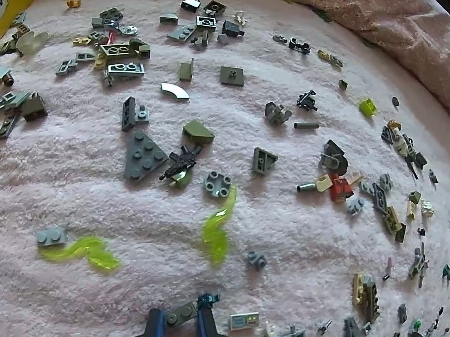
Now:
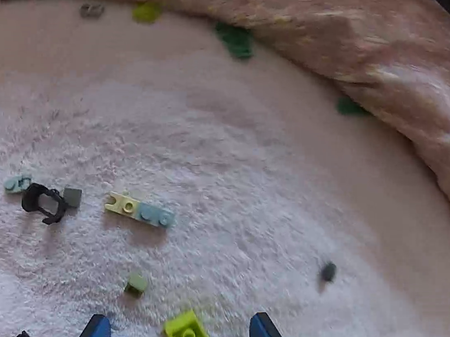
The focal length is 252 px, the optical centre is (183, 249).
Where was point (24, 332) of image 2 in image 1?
[309, 94]
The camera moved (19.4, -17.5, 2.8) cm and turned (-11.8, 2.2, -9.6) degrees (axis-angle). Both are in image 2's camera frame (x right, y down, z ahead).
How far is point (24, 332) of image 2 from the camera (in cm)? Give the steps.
In image 1: (309, 94)
Lens distortion: too large to triangulate
Estimated depth ≈ 10.1 cm
